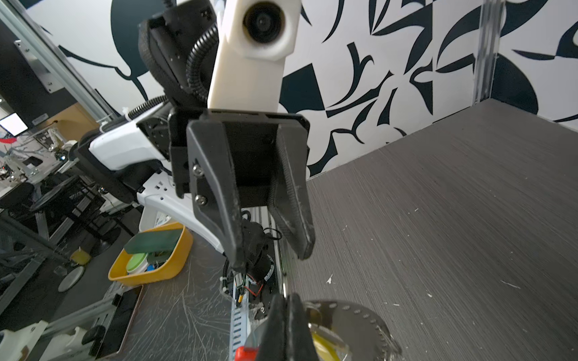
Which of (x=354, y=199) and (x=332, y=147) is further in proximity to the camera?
(x=332, y=147)

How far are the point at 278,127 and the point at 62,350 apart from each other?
88.6 cm

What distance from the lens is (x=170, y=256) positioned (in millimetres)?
616

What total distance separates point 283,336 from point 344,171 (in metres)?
0.65

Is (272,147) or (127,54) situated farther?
(127,54)

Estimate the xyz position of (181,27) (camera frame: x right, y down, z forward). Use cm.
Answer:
(-8.3, -11.2, 17.2)

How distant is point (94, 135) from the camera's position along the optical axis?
396 mm

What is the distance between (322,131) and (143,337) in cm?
70.4

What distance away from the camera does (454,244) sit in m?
0.43

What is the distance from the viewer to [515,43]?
0.58m

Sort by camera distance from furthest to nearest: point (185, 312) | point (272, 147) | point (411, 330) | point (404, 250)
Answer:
point (185, 312)
point (404, 250)
point (411, 330)
point (272, 147)

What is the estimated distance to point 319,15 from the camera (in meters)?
0.55

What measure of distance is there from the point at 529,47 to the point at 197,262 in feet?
3.28

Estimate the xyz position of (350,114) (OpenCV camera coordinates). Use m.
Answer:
(0.192, -0.196, 0.705)

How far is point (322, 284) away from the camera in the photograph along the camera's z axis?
0.48m

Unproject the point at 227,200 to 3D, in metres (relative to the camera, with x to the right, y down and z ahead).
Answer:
(-0.030, 0.009, 0.109)

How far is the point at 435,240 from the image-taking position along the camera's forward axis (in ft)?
1.48

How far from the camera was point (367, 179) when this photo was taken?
2.077 feet

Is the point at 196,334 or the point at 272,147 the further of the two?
the point at 196,334

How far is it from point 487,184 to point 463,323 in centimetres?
28.8

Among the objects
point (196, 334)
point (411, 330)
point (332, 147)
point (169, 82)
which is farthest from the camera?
point (332, 147)

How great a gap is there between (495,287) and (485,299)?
25 millimetres

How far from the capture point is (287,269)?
53.4cm
